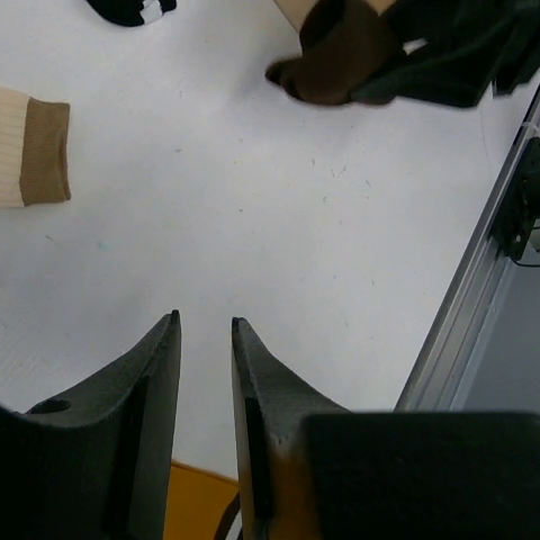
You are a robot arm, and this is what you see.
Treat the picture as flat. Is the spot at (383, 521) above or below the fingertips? below
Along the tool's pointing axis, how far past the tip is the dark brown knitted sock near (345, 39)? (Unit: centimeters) 17.9
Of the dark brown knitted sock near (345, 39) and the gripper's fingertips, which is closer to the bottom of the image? the gripper's fingertips
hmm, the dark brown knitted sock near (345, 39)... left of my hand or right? right
